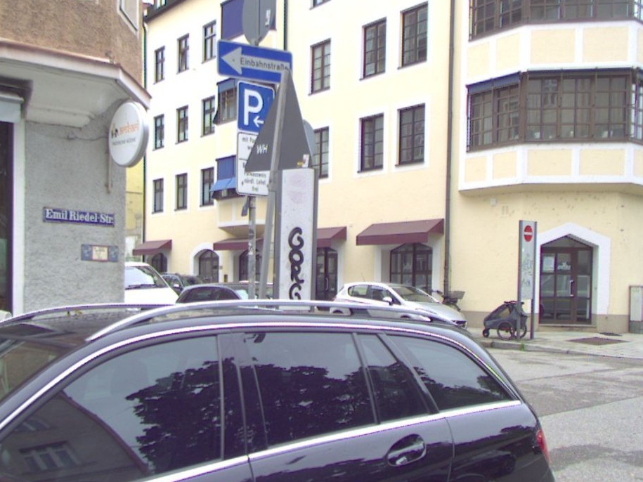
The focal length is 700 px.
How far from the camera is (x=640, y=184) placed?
20.7 metres

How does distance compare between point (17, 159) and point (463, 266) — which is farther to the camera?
point (463, 266)

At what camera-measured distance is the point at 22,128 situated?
27.1ft

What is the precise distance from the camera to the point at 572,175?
20.3 metres

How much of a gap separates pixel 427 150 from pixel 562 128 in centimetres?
423

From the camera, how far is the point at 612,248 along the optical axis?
67.4 ft

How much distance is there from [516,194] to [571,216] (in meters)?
1.56

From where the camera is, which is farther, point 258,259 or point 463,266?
point 463,266

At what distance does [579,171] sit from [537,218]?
159 cm

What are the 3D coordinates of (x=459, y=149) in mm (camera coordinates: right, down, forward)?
(4151, -2661, 22383)

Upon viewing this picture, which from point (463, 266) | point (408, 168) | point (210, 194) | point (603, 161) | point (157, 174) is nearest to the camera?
point (603, 161)

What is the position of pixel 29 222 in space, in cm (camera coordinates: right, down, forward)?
(-360, -23, 829)

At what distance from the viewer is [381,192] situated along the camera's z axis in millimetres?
24524

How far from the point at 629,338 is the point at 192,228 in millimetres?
20394

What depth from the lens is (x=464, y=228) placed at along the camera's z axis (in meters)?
22.1

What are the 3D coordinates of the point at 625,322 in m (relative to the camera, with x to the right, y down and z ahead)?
(8.36, 2.22, 20.56)

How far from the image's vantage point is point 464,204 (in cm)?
2214

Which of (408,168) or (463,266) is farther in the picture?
(408,168)

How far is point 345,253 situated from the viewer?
84.3 feet

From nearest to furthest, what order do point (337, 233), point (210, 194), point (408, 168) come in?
point (408, 168) → point (337, 233) → point (210, 194)

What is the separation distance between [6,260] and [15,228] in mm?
392

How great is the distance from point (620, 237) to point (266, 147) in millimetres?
17316

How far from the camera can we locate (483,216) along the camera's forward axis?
21613 millimetres
